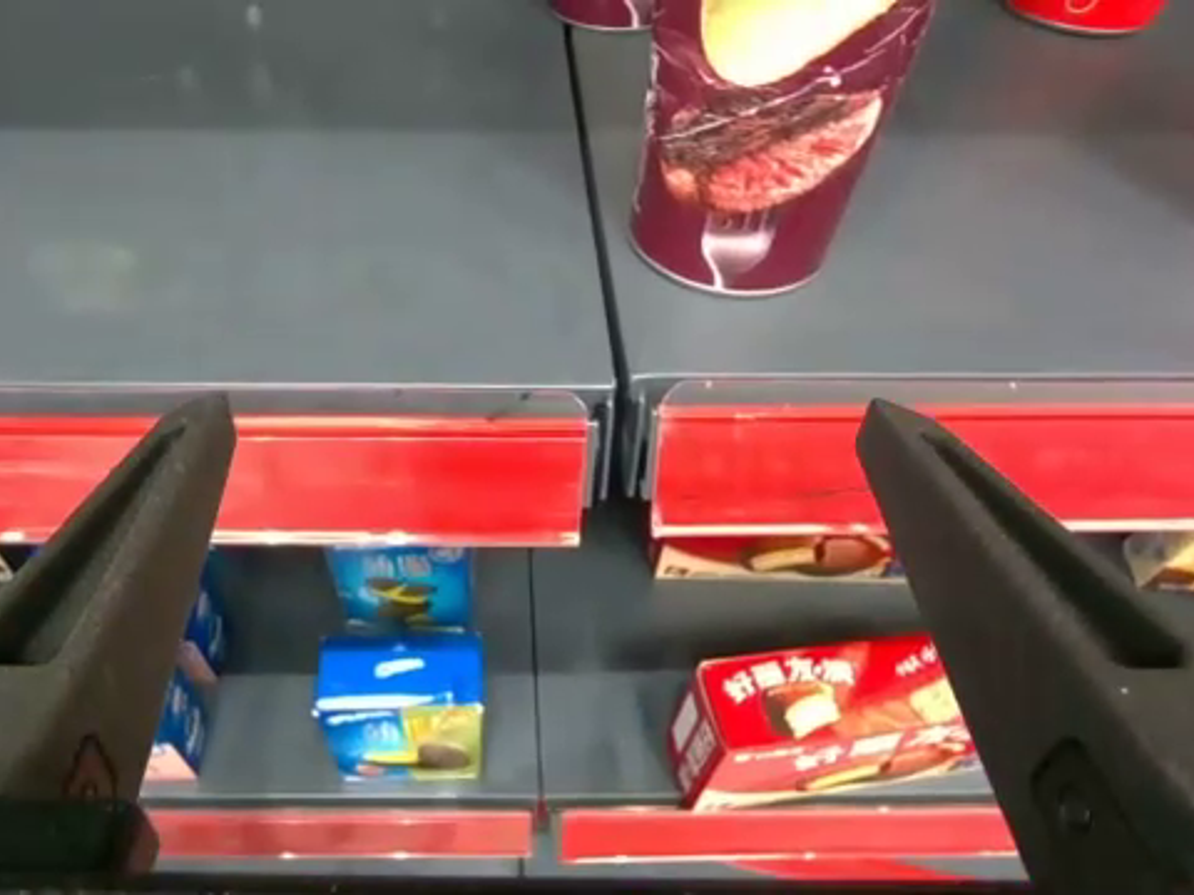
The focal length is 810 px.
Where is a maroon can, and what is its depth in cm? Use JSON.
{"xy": [777, 70], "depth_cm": 19.9}
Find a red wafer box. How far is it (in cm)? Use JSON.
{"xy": [814, 719], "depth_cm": 47.3}
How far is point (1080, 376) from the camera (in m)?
0.23
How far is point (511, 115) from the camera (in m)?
0.32
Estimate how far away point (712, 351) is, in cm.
23.6
